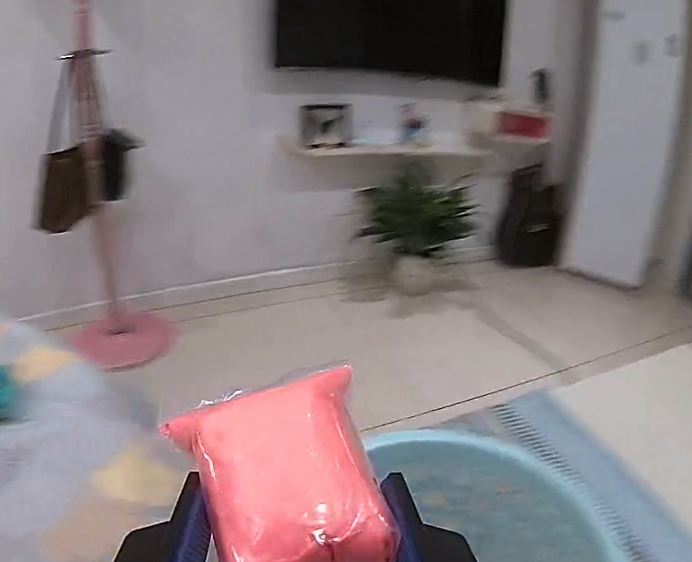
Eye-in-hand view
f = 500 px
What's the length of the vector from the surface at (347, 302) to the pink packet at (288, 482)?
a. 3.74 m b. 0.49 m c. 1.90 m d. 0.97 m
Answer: c
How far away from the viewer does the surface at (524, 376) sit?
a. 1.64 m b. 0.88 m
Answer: a
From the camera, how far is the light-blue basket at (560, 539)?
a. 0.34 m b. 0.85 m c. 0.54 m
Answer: a
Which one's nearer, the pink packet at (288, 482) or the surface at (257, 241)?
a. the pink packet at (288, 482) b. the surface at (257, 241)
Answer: a
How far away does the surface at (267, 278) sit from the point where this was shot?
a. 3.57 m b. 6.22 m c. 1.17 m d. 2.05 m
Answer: d
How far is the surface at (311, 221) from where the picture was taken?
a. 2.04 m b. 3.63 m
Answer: a
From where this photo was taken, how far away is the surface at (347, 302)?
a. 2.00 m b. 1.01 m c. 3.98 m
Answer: a
